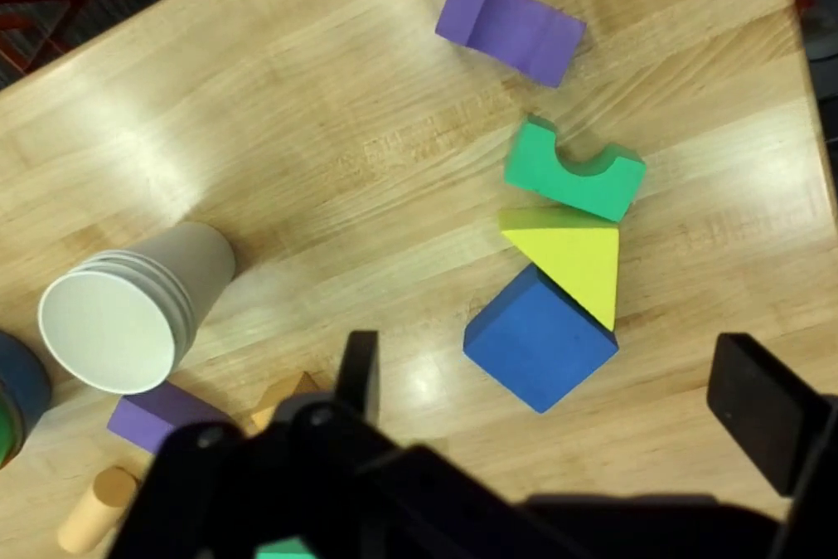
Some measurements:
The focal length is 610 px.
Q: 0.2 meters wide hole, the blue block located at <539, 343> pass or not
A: Yes
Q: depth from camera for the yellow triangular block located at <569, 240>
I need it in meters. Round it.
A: 0.37 meters
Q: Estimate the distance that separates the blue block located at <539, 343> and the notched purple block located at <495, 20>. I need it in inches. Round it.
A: 8 inches
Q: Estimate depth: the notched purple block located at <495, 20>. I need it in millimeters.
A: 339 millimeters
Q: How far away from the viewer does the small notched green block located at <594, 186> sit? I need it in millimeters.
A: 358 millimeters
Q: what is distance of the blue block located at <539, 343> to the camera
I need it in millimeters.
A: 406 millimeters
